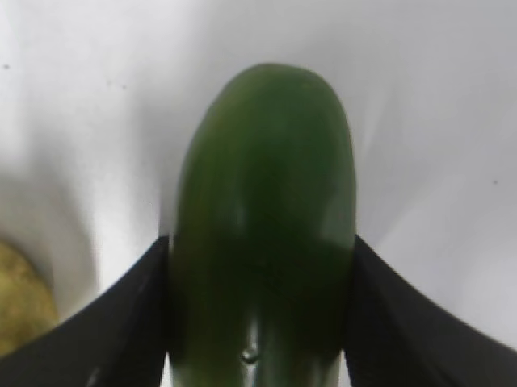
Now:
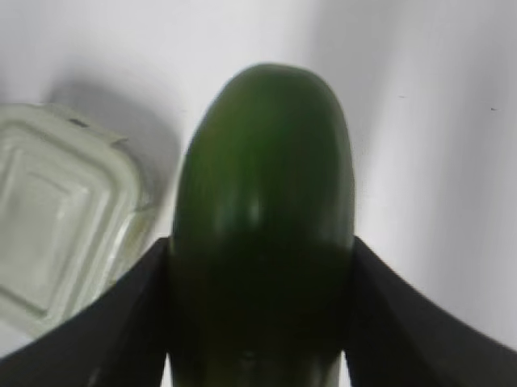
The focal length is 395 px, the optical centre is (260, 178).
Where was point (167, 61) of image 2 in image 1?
out of view
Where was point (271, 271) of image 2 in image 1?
moved
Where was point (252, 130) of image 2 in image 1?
moved
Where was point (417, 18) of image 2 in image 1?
out of view
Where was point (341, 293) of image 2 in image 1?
on the gripper
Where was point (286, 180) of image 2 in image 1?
moved
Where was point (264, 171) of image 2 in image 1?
moved
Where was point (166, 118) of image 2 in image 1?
out of view
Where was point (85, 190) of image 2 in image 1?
out of view
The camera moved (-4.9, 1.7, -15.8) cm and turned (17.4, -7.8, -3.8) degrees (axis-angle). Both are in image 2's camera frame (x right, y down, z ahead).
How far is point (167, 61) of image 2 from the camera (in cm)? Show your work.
In image 1: out of view, so can't triangulate
Estimated depth ~ 26.6 cm
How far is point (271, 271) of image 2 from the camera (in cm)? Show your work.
In image 1: it moved, so can't triangulate
Estimated depth ~ 8.8 cm
